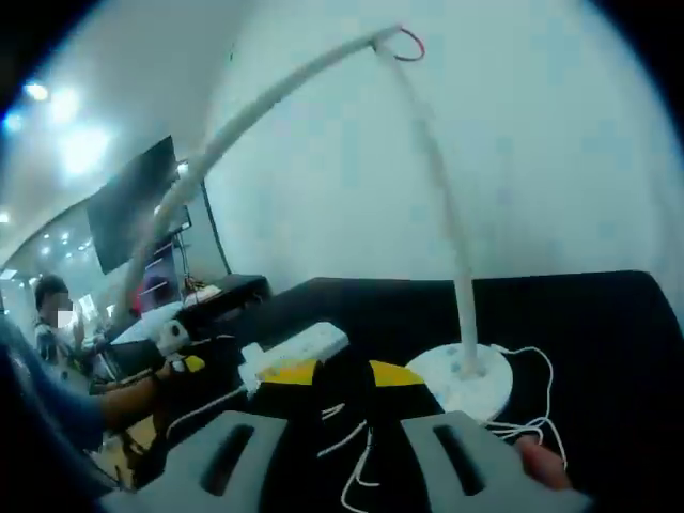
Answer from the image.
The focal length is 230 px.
[request] Estimate depth: the power strip @ (295, 351).
[reply] Around 0.359 m.
[request] I need to know which of the spot at (402, 129) and the spot at (216, 328) is farther from the camera.
[reply] The more distant is the spot at (216, 328).
[request] delta depth the spot at (221, 197) vs the spot at (242, 373)?
[reply] 1.491 m farther.
[request] what is distance of the spot at (494, 97) to the camera
[reply] The camera is 0.298 m from the spot at (494, 97).
[request] am i right that the spot at (342, 136) is further from camera than the spot at (437, 327)
[reply] yes
